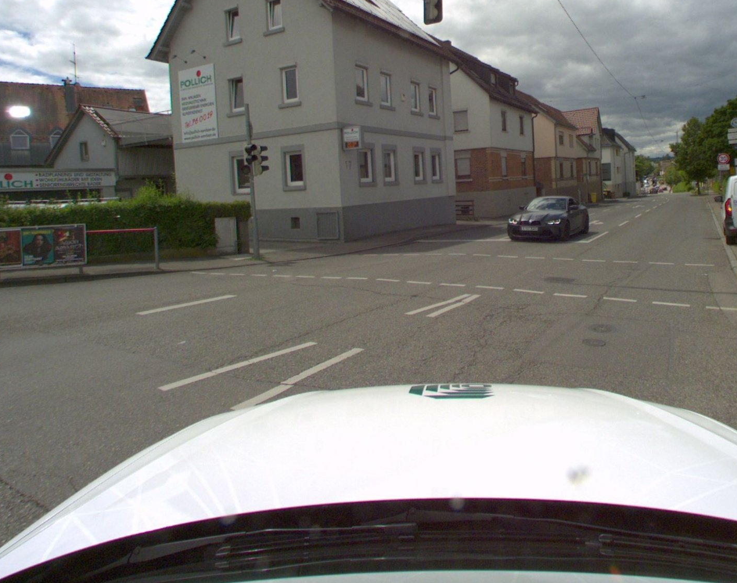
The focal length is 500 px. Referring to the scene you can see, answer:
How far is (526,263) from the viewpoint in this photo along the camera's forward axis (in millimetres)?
10749

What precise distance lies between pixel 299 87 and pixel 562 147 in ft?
107

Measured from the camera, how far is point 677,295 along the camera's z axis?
6814 millimetres

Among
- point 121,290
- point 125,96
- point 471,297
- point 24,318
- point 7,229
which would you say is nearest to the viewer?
point 471,297

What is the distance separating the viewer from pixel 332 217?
60.3ft

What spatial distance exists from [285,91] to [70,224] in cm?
848

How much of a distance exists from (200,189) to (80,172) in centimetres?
673

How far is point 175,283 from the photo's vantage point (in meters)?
11.1

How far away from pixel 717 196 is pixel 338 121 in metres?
12.5

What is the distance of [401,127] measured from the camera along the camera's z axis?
20834 mm

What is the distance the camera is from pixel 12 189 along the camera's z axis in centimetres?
2255

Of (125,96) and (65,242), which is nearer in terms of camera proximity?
(65,242)

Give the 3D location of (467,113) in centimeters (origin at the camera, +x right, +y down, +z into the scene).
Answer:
(617, -1087, 2967)

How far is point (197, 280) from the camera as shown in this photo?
36.9 feet

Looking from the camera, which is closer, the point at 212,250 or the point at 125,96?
the point at 212,250

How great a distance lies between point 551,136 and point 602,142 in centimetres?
3544

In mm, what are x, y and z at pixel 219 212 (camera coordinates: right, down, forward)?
(-4225, -2334, 15309)

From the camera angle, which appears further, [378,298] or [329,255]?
[329,255]

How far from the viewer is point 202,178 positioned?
22072 millimetres

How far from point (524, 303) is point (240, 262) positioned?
9.29 metres

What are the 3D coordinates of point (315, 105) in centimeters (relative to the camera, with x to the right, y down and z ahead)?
(-192, -662, 1789)

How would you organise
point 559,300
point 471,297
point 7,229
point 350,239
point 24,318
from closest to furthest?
1. point 559,300
2. point 471,297
3. point 24,318
4. point 7,229
5. point 350,239

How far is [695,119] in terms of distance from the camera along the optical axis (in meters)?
62.5
